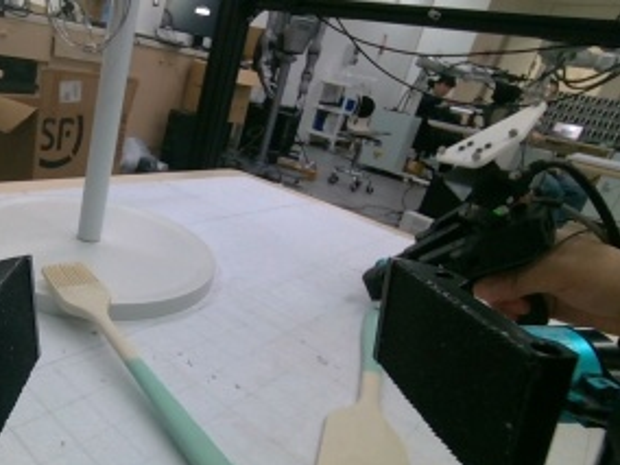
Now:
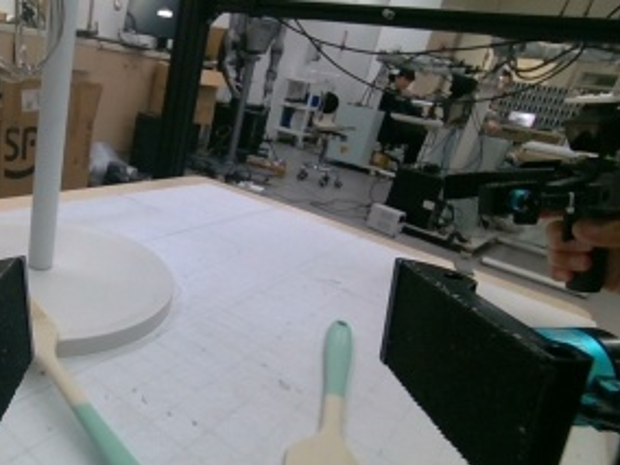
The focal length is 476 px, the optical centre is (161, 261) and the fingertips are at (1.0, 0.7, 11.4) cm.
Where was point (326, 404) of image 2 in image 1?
[364, 380]
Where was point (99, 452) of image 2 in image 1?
[150, 403]
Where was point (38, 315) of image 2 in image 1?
[88, 282]
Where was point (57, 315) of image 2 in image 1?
[109, 281]
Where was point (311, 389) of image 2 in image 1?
[348, 366]
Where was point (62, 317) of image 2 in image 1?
[113, 283]
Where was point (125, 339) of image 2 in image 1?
[171, 309]
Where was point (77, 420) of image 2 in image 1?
[130, 374]
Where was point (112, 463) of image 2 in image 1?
[163, 413]
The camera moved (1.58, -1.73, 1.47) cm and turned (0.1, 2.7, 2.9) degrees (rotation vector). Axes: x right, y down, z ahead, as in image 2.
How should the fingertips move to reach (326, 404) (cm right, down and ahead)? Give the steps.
Same point in image 1: (364, 380)
Lens distortion: small
Corrected for the turn = (364, 380) rotated by (-0.1, -2.7, -2.9) degrees = (344, 369)
Disparity in y = 369 − 404 = -35 px
Pixels from centre = 369 − 261 = 108 px
Depth = (focal length × move down − pixels from centre × move ahead) ÷ disparity = (476 × (-1.73) − 108 × 1.47) ÷ (-35) = (-823.48 − 158.76) ÷ (-35) = -982.24 ÷ (-35) = 28.1 cm
Right of the camera = (x − centre x) × depth ÷ focal length = (326 − 161) × 28.1 ÷ 476 = 9.7 cm
Down from the camera = (y − centre y) × depth ÷ focal length = (404 − 261) × 28.1 ÷ 476 = 8.4 cm
Offset = (right, down, depth) − fingertips = (9.7, 8.4, 28.1) − (1.0, 0.7, 11.4) = (8.7, 7.7, 16.7) cm
Between the fingers? no
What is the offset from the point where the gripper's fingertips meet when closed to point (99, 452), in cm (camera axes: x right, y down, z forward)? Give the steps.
Same point in image 1: (150, 403)
Lens distortion: small
Corrected for the turn = (150, 403) rotated by (-0.1, -2.7, -2.9) degrees = (135, 405)
Disparity in y = 405 − 452 = -47 px
Pixels from centre = 405 − 261 = 144 px
Depth = (focal length × move down − pixels from centre × move ahead) ÷ disparity = (476 × (-1.73) − 144 × 1.47) ÷ (-47) = (-823.48 − 211.68) ÷ (-47) = -1035.16 ÷ (-47) = 22.0 cm
Right of the camera = (x − centre x) × depth ÷ focal length = (99 − 161) × 22.0 ÷ 476 = -2.9 cm
Down from the camera = (y − centre y) × depth ÷ focal length = (452 − 261) × 22.0 ÷ 476 = 8.8 cm
Offset = (right, down, depth) − fingertips = (-2.9, 8.8, 22.0) − (1.0, 0.7, 11.4) = (-3.9, 8.1, 10.6) cm
Between the fingers? no
